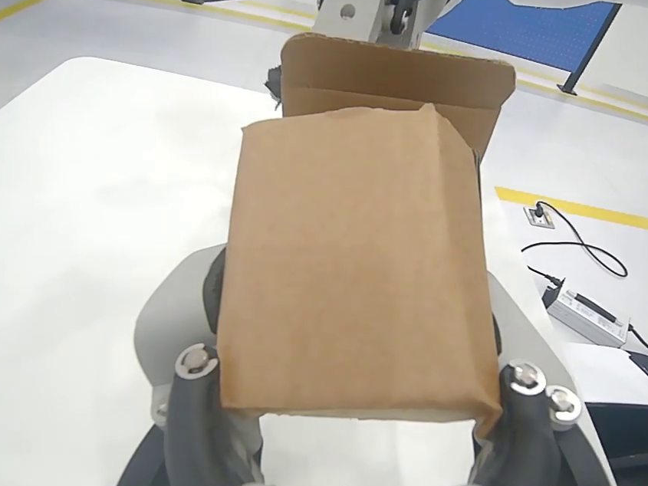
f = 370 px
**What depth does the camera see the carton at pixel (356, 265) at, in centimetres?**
Around 9.2 centimetres

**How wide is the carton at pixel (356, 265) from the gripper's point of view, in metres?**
Around 0.069 metres

